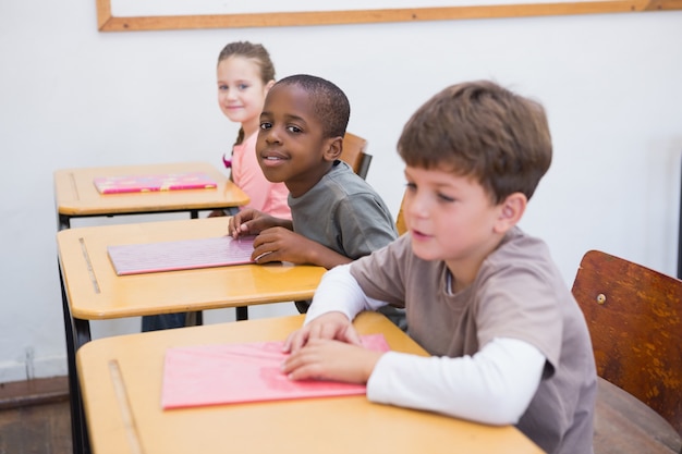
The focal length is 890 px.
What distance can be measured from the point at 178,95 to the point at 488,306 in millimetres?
2255

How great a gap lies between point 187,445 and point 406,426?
0.80 ft

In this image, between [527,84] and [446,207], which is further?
[527,84]

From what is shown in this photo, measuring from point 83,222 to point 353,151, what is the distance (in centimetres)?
123

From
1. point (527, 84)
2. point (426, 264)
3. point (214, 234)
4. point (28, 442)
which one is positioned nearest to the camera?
point (426, 264)

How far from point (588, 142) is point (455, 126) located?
9.15 ft

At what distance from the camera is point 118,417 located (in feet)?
3.44

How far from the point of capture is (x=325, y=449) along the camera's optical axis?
95 cm

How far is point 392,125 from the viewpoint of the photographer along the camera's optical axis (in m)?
3.43

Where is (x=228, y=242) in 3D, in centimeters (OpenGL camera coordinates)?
(-24, -3, -192)

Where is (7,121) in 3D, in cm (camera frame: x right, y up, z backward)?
(-113, 36, -299)

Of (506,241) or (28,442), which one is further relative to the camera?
(28,442)

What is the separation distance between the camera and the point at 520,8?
349 cm

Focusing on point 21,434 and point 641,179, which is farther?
point 641,179

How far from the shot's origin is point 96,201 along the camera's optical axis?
7.79ft

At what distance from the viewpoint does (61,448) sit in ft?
8.89

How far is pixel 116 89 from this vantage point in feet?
10.1

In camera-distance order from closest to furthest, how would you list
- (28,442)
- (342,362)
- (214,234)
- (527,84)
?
(342,362) < (214,234) < (28,442) < (527,84)

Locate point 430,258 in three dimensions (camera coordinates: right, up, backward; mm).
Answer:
(118, -41, -1163)

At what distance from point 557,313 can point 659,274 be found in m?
0.32

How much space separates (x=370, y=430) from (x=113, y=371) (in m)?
0.39

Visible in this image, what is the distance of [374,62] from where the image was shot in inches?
132

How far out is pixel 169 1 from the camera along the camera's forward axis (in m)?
3.06
